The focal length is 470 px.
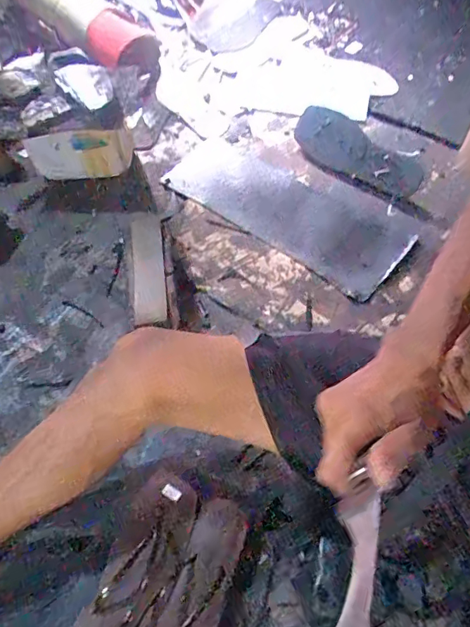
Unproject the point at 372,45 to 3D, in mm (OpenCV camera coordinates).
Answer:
(299, -584, 1029)

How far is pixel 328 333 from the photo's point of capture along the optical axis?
0.73 metres

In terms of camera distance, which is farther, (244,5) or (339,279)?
(244,5)

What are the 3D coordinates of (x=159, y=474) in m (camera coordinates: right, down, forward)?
(-0.101, 0.217, 0.635)

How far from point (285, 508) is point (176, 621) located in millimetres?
184

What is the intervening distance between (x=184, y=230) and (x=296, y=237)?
200 mm

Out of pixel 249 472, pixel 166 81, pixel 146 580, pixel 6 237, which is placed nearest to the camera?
pixel 146 580

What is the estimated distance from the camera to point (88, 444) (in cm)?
52.4

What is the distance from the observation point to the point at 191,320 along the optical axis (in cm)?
75.2

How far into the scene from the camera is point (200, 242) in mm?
837

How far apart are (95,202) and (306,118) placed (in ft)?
1.43

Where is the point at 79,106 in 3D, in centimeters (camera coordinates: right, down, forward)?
(-25.5, -33.9, 77.3)

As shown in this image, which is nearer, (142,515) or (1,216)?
(142,515)

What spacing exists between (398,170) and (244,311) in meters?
0.41

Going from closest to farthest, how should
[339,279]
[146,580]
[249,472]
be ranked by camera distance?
[146,580]
[249,472]
[339,279]

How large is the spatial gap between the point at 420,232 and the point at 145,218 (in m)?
0.49

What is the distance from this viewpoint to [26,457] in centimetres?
56.2

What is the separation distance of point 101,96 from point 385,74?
0.59m

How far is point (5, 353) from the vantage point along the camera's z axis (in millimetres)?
758

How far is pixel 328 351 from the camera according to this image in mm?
718

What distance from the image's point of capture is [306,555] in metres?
0.60

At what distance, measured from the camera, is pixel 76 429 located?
21.22 inches

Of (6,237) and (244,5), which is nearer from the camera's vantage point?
(6,237)
